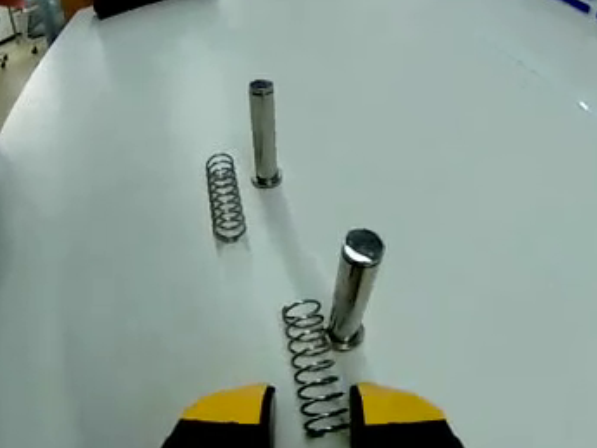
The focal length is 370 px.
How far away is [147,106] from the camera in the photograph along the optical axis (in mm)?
257

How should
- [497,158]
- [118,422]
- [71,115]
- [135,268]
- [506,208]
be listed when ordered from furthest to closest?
[71,115] → [497,158] → [506,208] → [135,268] → [118,422]

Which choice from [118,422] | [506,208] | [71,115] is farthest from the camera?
[71,115]

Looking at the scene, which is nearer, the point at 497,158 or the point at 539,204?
the point at 539,204

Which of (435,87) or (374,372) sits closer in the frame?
(374,372)

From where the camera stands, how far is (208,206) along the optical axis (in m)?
0.19

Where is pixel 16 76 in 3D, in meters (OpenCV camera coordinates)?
(-2.476, -1.248, 2.274)

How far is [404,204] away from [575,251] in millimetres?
108

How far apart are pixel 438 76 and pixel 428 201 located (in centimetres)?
17.4

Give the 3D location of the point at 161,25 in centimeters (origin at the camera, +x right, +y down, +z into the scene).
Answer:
(-18.4, -26.1, 40.7)

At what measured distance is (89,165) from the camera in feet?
0.69

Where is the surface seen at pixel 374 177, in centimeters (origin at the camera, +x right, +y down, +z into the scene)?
(4.3, -2.6, 20.2)

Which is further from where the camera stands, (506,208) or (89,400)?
(506,208)

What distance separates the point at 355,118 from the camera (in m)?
0.24

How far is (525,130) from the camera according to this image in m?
0.25

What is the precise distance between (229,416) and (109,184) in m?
0.16

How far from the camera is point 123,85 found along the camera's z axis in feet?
0.94

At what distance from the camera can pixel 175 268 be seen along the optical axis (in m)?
0.16

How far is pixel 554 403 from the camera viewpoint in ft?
0.36

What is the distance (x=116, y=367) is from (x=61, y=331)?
1.40 inches

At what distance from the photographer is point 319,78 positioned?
0.28 metres

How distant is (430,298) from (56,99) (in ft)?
1.16

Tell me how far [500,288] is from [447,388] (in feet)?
0.19
